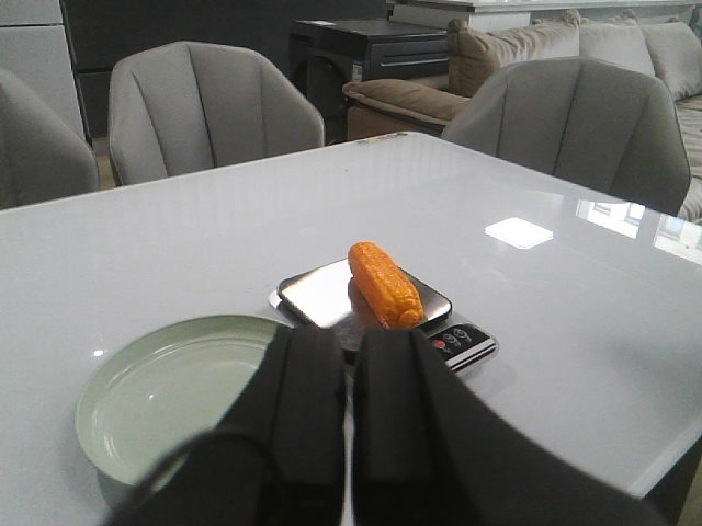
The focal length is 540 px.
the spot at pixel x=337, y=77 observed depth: 231.7 centimeters
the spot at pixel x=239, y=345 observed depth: 51.6 centimeters
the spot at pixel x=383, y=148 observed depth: 111.2 centimeters
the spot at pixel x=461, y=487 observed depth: 6.5 centimeters
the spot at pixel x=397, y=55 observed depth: 222.1 centimeters
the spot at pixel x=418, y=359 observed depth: 9.8 centimeters
